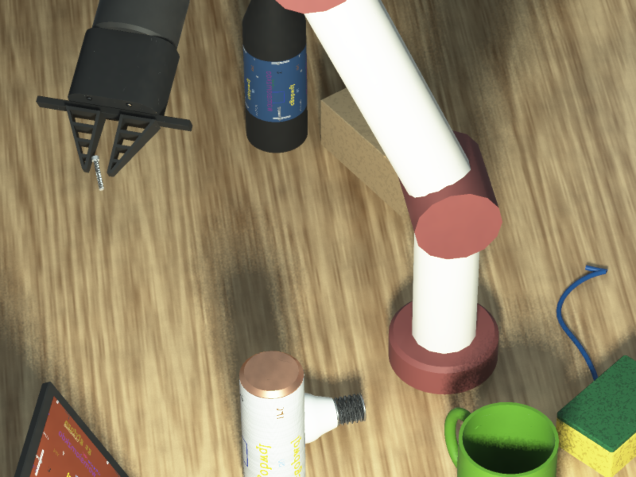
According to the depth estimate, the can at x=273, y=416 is 2.18 m from the camera.
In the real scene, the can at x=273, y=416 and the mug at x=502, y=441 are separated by 0.20 m, point to point.
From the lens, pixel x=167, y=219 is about 2.51 m away.
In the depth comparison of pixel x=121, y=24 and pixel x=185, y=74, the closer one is pixel x=121, y=24.
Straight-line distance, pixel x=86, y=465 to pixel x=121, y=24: 0.36 m.
